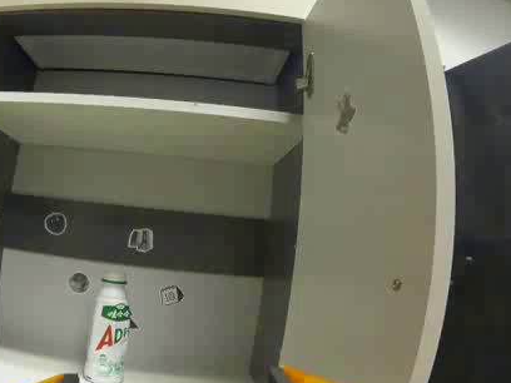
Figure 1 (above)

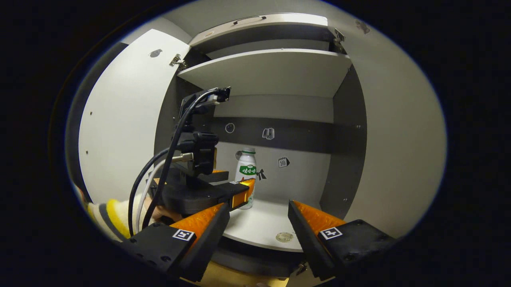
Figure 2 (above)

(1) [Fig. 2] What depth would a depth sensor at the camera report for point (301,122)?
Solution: About 38.8 centimetres
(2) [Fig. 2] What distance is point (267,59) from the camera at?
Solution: About 22.7 centimetres
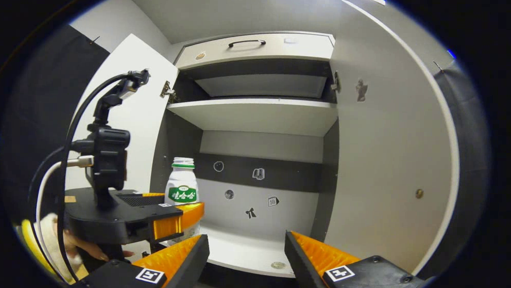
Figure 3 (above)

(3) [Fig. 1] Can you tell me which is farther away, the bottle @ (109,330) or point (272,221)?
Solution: Point (272,221)
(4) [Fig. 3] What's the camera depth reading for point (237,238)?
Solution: About 45.2 centimetres
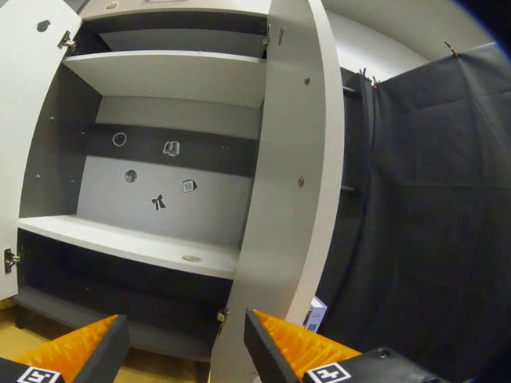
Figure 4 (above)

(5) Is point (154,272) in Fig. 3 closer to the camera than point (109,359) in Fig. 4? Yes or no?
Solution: Yes
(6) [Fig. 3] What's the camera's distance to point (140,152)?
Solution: About 34.1 centimetres
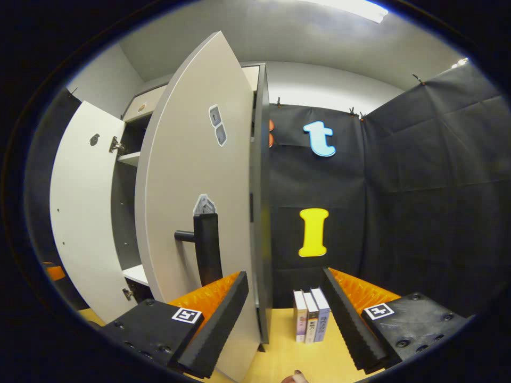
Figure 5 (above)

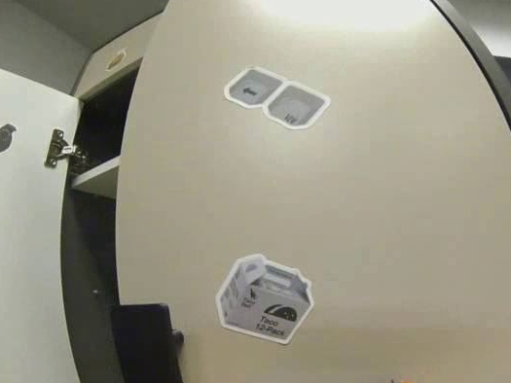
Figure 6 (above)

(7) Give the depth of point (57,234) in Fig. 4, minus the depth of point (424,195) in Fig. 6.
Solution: 20.4 centimetres
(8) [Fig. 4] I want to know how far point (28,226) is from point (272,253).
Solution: About 46.4 centimetres
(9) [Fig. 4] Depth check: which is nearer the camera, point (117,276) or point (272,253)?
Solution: Point (272,253)
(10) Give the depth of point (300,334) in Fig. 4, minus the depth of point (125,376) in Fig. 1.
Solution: -44.4 centimetres
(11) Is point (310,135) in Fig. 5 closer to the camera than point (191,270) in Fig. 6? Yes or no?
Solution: No
